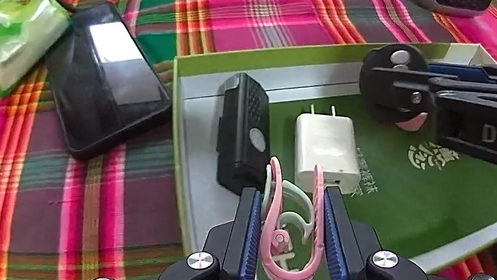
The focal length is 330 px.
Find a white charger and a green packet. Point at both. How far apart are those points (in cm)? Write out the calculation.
White charger: pixel (325, 140), depth ≈ 16.8 cm
Green packet: pixel (18, 25), depth ≈ 16.9 cm
Gap across the image ≈ 22.4 cm
Depth gap = 16.9 − 16.8 = 0.1 cm
Straight-line distance = √(gap across the image² + depth gap²) = √(22.4² + 0.1²) = 22.4 cm
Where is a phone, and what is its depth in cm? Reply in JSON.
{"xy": [109, 95], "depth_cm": 18.7}
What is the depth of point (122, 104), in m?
0.184
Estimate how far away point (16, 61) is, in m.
0.172
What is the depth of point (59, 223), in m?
0.135
